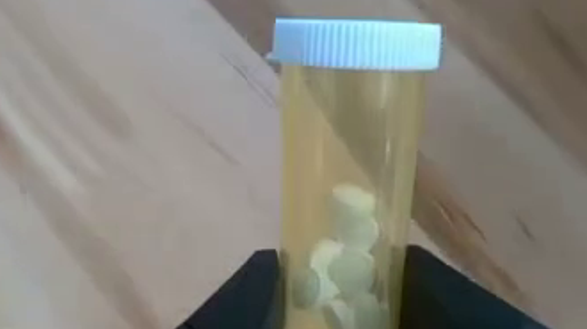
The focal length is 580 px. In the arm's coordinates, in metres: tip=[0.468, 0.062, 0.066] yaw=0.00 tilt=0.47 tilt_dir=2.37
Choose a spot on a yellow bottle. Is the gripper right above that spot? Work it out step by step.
Yellow bottle: at (351, 208)
Going straight down, the gripper lands at: (343, 270)
Offset right in the picture: about 0.005 m
Offset up in the picture: about 0.013 m
Picture right, in the arm's axes = (cos(yaw), sin(yaw)) = (cos(0.00), sin(0.00)) = (1.000, 0.000)
Picture up, in the arm's axes = (-sin(yaw), cos(yaw)) = (0.000, 1.000)
Move = offset right * picture right + offset up * picture up = 0.005 * (1.000, 0.000) + 0.013 * (0.000, 1.000) = (0.005, 0.013) m
New position = tip + move = (0.468, 0.062) + (0.005, 0.013) = (0.473, 0.075) m
Distance to move = sqrt(0.005^2 + 0.013^2) = 0.014 m
Lined up (within 0.02 m)? 0.014 < 0.02, so yes
